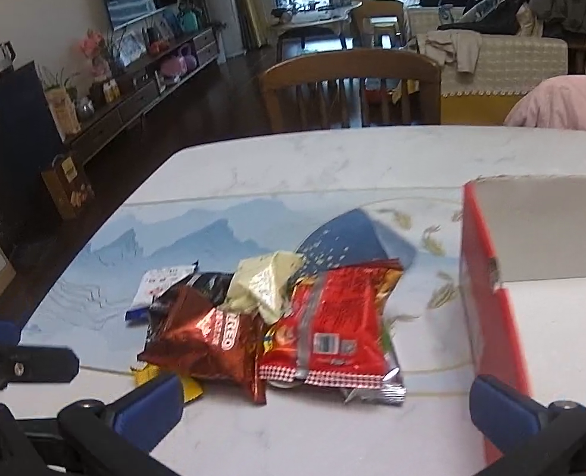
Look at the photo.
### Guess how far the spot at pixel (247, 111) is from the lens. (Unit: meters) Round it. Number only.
3.12

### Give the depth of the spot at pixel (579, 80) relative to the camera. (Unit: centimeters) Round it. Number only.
71

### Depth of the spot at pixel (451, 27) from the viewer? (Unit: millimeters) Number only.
1845

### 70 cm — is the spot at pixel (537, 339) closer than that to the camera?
yes

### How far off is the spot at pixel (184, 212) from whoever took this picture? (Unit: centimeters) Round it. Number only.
59

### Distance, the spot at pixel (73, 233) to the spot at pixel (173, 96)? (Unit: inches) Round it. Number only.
82

